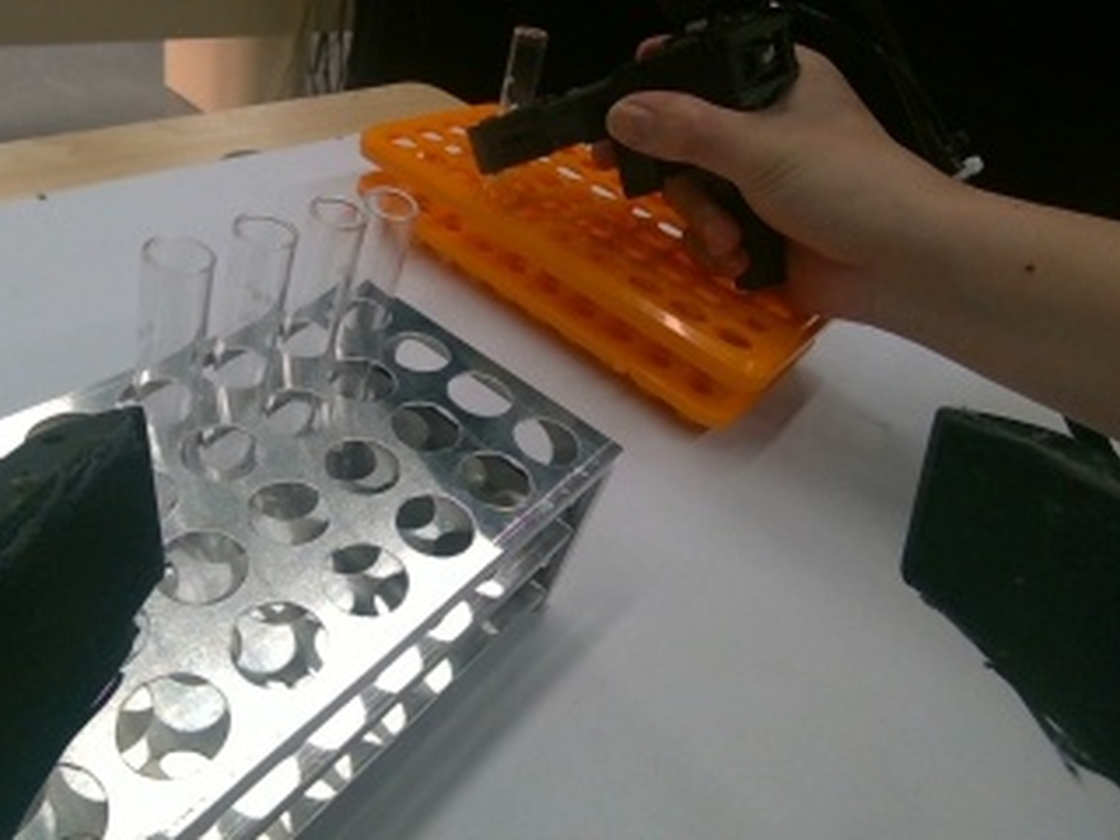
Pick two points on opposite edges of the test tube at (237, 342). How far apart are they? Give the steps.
True size ≈ 5.1 cm
Edges: (216, 422), (272, 219)
Size in the image = √((272 − 216)² + (422 − 219)²) = 211 px
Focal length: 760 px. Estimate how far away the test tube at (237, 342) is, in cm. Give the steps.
Depth = focal length × true size / size in the image = 760 × 5.1 / 211 = 18.4 cm
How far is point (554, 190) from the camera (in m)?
0.396
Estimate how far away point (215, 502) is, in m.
0.166
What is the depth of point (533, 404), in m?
0.218
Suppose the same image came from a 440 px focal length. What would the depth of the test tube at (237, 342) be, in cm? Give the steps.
Depth = focal length × true size / size in the image = 440 × 5.1 / 211 = 10.6 cm
